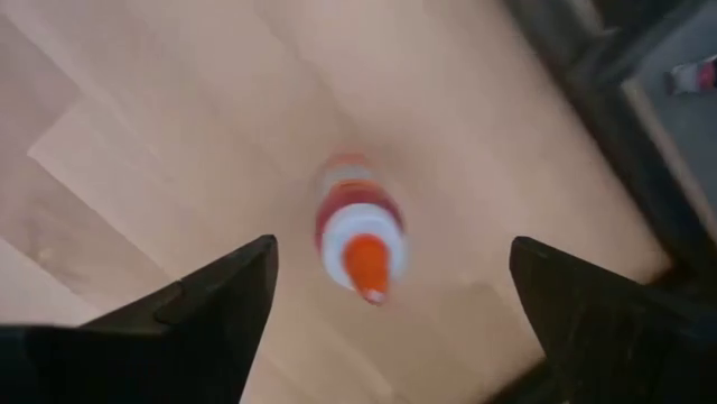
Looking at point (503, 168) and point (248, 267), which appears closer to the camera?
point (248, 267)

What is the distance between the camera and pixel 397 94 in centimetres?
19.7

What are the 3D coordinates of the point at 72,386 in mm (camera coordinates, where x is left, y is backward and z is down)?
(33, -41, 21)

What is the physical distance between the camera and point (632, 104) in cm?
20.1

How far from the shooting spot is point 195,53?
18.5cm

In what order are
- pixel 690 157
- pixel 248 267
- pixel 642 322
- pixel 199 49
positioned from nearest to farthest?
pixel 642 322, pixel 248 267, pixel 199 49, pixel 690 157

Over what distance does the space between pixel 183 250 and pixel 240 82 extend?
101mm

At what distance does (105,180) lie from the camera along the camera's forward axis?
0.197 metres

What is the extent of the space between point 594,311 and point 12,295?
11.17 inches

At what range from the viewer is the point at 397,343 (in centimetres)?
23.5

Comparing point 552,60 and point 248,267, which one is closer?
point 248,267

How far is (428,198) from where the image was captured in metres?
0.213

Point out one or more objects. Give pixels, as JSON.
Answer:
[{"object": "red bottle", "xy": [359, 229]}]

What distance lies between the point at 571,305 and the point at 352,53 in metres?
0.158

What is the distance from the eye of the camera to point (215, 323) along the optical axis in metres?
0.073

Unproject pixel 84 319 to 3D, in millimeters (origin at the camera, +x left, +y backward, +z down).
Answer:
(164, -215, 69)

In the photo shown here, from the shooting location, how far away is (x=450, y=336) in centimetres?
23.7

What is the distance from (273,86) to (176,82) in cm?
5.0
